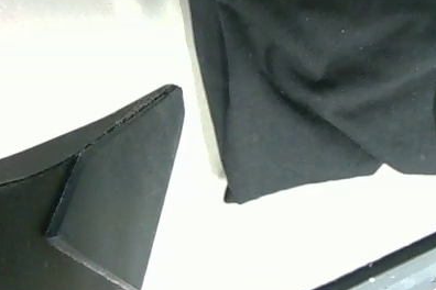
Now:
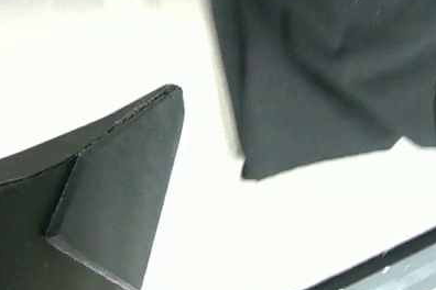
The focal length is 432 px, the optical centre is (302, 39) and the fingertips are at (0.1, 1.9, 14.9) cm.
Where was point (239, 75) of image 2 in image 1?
[222, 101]
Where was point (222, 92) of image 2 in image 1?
[205, 117]
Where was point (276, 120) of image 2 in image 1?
[259, 145]
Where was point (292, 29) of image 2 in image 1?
[275, 62]
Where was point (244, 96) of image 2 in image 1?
[227, 121]
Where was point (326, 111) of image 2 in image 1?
[310, 138]
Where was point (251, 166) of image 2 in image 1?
[234, 189]
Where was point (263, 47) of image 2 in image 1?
[246, 76]
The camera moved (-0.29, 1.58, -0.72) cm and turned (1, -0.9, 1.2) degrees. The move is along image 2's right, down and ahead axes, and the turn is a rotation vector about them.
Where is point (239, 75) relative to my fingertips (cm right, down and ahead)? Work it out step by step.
In image 1: (222, 101)
Lens distortion: small
With the camera's turn undone = (222, 101) rotated by (-1, 0.9, -1.2) degrees = (230, 110)
Parallax in y = 110 - 75 = 35 px
Pixels from centre = 110 - 39 = 71 px
Depth = (focal length * move down - pixels from centre * move ahead) / parallax = (432 * 1.58 - 71 * (-0.72)) / 35 = (682.56 - (-51.12)) / 35 = 733.68 / 35 = 21.0 cm
Right of the camera = (x - centre x) * depth / focal length = (239 - 302) * 21.0 / 432 = -3.1 cm
Down from the camera = (y - centre y) * depth / focal length = (75 - 39) * 21.0 / 432 = 1.8 cm
From the fingertips = (right, down, depth) - fingertips = (-3.1, 1.8, 21.0) - (0.1, 1.9, 14.9) = (-3.2, -0.1, 6.1) cm
Is that point where the fingertips would close? no
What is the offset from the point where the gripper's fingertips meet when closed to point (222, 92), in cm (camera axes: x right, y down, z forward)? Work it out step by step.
In image 1: (205, 117)
Lens distortion: small
With the camera's turn undone = (205, 117) rotated by (-1, 0.9, -1.2) degrees = (214, 126)
Parallax in y = 126 - 92 = 34 px
Pixels from centre = 126 - 39 = 87 px
Depth = (focal length * move down - pixels from centre * move ahead) / parallax = (432 * 1.58 - 87 * (-0.72)) / 34 = (682.56 - (-62.64)) / 34 = 745.2 / 34 = 21.9 cm
Right of the camera = (x - centre x) * depth / focal length = (222 - 302) * 21.9 / 432 = -4.1 cm
Down from the camera = (y - centre y) * depth / focal length = (92 - 39) * 21.9 / 432 = 2.7 cm
From the fingertips = (right, down, depth) - fingertips = (-4.1, 2.7, 21.9) - (0.1, 1.9, 14.9) = (-4.2, 0.8, 7.0) cm
Is that point where the fingertips would close? no
